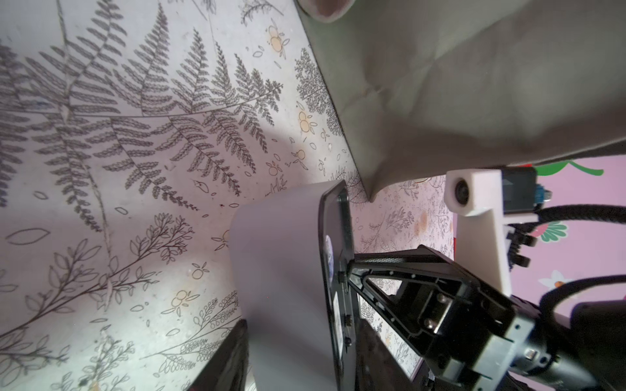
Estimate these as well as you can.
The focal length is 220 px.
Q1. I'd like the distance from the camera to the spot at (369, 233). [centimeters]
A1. 26.8 cm

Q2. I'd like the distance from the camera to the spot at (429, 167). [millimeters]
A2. 203 mm

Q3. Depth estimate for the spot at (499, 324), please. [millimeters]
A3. 131 mm

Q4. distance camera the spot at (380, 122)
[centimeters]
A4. 21.7 cm

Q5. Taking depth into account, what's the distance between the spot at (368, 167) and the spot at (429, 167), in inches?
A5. 2.4 in

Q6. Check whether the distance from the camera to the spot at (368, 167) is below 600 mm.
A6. yes

